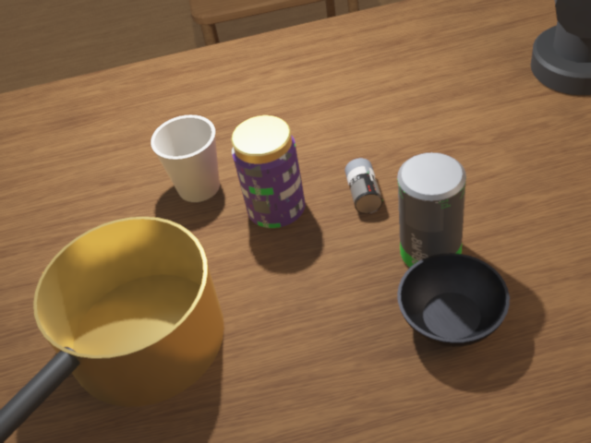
More than 160 cm between the camera and the can at pixel column 430, row 207?
(A) No
(B) Yes
=> A
More than 140 cm between the camera and pixel column 386, row 48?
(A) No
(B) Yes
=> A
More than 170 cm between the camera and the jar at pixel column 268, row 171?
(A) No
(B) Yes
=> A
More than 170 cm between the camera and the bowl at pixel column 453, row 299?
(A) Yes
(B) No
=> B
More than 58 cm between the camera and the cup at pixel column 195, row 167?
(A) No
(B) Yes
=> B
